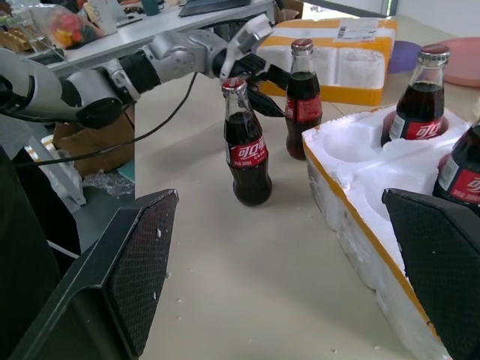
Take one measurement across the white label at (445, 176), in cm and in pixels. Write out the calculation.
Actual size ≈ 2.7 cm
Edges: (441, 186), (454, 161)
Size in pixels = sqrt((454 - 441)^2 + (186 - 161)^2) = 28 px
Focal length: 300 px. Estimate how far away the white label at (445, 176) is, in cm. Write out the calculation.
Distance from the camera = focal length * actual size / size in pixels = 300 * 2.7 / 28 = 28.9 cm
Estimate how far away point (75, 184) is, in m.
1.564
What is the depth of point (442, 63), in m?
0.289
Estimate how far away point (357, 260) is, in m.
0.305
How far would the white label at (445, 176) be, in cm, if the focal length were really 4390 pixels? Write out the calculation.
Distance from the camera = focal length * actual size / size in pixels = 4390 * 2.7 / 28 = 423.3 cm
